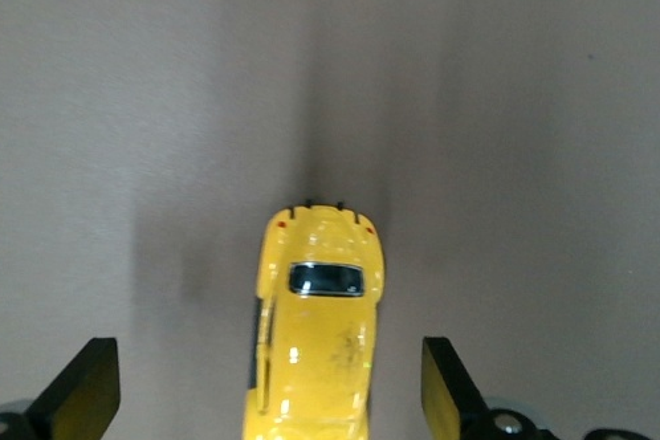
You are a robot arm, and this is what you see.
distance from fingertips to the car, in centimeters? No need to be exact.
3 cm.
